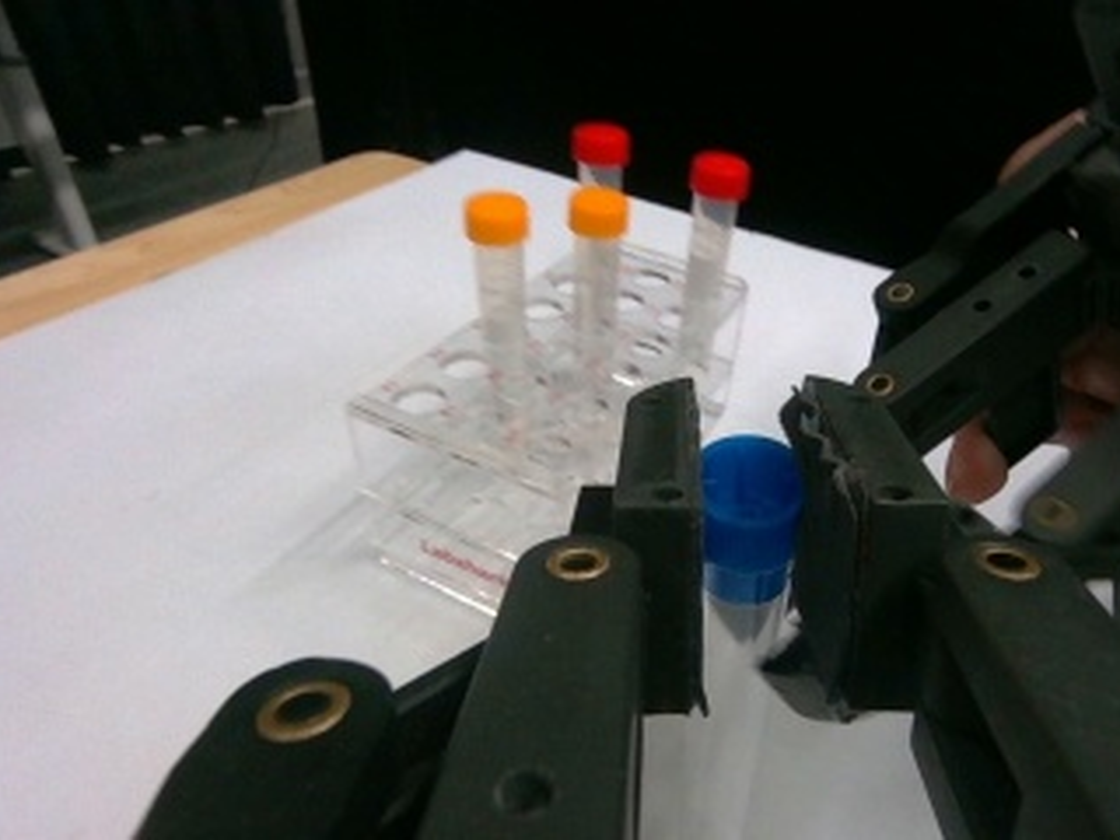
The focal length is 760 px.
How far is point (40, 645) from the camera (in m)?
0.240
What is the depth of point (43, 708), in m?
0.225
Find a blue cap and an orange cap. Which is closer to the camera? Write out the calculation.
Blue cap: at (750, 467), depth ≈ 9.1 cm
Orange cap: at (498, 218), depth ≈ 24.8 cm
Comparison: 9.1 < 24.8
Closer: blue cap
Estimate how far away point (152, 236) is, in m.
0.497
